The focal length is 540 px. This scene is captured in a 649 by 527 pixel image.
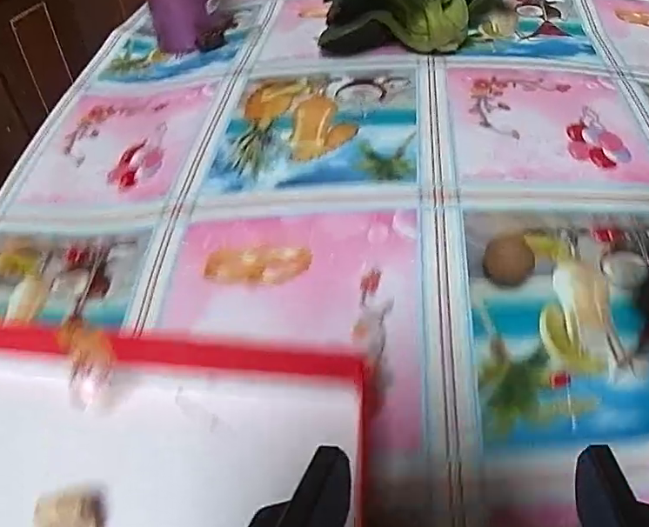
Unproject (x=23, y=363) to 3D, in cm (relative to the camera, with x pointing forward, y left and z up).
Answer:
(22.6, 14.8, -4.1)

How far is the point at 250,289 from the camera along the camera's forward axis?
249 mm

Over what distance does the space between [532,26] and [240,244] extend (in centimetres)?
31.1

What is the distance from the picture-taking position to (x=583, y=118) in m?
0.304

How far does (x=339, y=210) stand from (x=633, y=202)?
0.514 ft

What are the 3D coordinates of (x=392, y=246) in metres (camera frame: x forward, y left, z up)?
(0.251, -0.032, 0.008)

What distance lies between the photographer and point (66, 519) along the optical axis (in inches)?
6.34

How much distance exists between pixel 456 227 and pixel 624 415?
119 millimetres

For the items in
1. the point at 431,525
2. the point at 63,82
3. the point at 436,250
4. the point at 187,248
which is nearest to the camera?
the point at 431,525

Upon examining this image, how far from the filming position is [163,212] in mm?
295

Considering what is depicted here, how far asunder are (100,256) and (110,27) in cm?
120.5

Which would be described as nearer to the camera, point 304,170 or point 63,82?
point 304,170

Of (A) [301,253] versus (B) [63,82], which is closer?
(A) [301,253]

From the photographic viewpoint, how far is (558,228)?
246 mm

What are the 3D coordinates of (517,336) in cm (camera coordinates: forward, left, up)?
(21.1, -8.0, -3.0)

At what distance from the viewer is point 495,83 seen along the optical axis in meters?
0.338

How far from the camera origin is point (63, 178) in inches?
13.01

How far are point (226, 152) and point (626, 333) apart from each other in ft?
0.800

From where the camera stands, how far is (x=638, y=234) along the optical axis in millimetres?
237

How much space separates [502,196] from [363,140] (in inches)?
3.56

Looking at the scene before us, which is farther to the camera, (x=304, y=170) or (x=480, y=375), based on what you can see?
(x=304, y=170)

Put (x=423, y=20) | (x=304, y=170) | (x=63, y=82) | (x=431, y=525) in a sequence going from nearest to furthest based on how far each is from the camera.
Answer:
1. (x=431, y=525)
2. (x=304, y=170)
3. (x=423, y=20)
4. (x=63, y=82)

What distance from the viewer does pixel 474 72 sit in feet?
1.141
